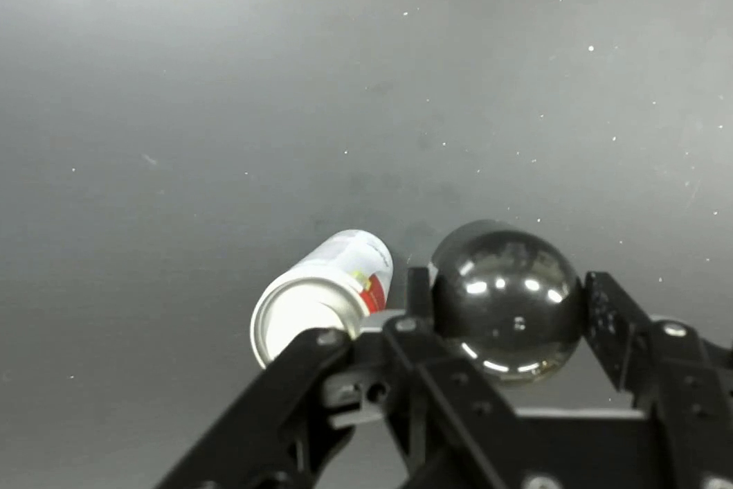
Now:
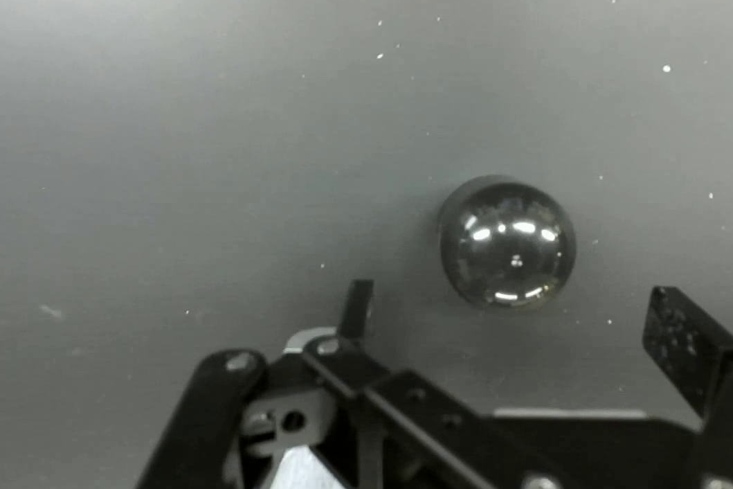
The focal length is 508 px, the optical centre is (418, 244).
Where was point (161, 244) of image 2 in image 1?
[236, 122]
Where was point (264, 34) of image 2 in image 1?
out of view
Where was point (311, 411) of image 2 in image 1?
on the gripper
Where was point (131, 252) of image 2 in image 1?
[214, 125]
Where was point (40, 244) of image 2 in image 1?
[152, 110]
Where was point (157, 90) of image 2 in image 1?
[253, 15]
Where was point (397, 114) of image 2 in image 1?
[411, 54]
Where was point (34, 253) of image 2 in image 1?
[146, 116]
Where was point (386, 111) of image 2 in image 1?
[404, 51]
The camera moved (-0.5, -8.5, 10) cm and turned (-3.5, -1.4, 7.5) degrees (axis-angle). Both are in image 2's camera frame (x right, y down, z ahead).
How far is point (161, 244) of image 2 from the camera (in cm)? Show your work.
Match in image 1: (236, 122)
Lens distortion: small
Corrected for the turn = (236, 122) rotated by (3.5, 1.4, -7.5) degrees = (231, 114)
Shift in y = 114 - 244 = -130 px
Pixels from centre = 114 - 244 = -130 px
Depth = (focal length * move down - pixels from centre * move ahead) / shift = (508 * (-8.5) - (-130) * 10) / (-130) = (-4318 - (-1300)) / (-130) = -3018 / (-130) = 23.2 cm
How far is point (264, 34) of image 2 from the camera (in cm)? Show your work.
Match in image 1: out of view, so can't triangulate
Estimated depth ~ 21.3 cm
